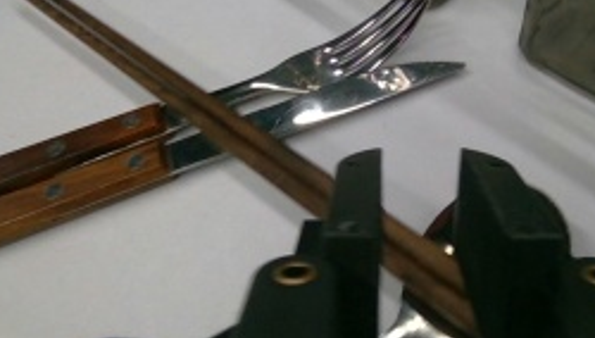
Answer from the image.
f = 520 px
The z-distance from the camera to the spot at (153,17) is 0.23 m.
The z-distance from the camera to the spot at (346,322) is 0.08 m.
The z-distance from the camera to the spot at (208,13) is 0.23 m.
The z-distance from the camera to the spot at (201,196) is 0.18 m.
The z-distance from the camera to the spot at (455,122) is 0.17 m.
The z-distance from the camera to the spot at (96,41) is 0.22 m.
